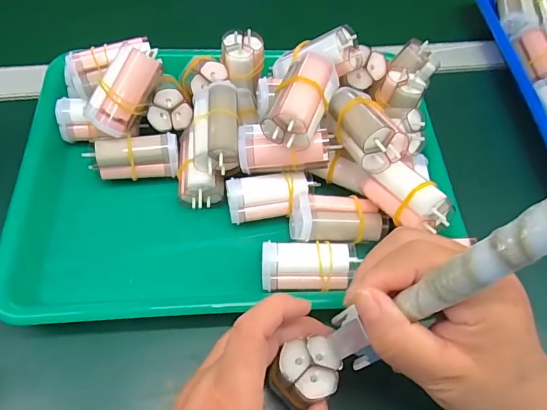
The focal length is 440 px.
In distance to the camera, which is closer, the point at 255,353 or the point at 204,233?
the point at 255,353

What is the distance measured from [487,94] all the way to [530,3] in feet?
0.341

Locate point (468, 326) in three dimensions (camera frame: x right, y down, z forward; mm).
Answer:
(89, 55, 199)

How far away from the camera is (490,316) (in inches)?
7.63

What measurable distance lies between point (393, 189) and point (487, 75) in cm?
25.4

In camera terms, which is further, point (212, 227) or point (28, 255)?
point (212, 227)

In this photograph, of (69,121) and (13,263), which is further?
(69,121)

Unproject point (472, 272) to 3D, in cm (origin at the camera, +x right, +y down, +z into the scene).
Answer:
(8.0, 2.7, 17.5)

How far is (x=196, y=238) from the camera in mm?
352

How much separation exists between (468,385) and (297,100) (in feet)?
0.619

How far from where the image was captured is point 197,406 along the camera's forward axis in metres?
0.212

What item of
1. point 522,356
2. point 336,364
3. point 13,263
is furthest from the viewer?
point 13,263

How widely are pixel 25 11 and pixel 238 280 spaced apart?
1.370 m

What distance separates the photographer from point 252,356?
212 mm

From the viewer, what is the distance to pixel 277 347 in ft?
0.803

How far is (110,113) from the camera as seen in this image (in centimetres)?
32.4

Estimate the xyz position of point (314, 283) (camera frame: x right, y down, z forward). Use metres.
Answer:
(0.029, 0.055, 0.306)

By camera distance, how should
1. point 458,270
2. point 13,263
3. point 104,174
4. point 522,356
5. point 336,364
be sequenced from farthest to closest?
point 104,174 > point 13,263 > point 336,364 > point 522,356 > point 458,270

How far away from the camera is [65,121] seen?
1.175ft

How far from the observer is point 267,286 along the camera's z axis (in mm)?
304

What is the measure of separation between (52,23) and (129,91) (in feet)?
4.189

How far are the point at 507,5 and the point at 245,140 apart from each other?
0.355 metres

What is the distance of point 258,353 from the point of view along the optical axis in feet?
0.705
